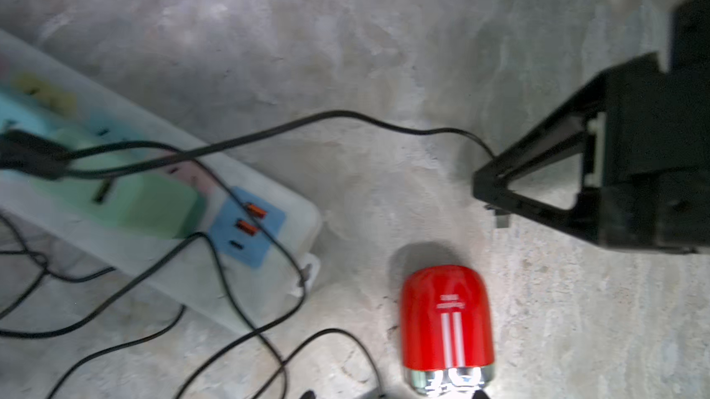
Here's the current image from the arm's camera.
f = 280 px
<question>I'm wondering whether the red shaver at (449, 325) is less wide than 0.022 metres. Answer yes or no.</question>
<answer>No</answer>
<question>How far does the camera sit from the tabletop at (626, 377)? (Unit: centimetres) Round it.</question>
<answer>Approx. 20 centimetres</answer>
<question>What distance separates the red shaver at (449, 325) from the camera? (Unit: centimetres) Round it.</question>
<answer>Approx. 16 centimetres</answer>
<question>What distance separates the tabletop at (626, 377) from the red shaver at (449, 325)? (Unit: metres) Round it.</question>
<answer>Approx. 0.15 metres</answer>
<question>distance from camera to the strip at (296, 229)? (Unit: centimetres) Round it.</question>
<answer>Approx. 16 centimetres</answer>
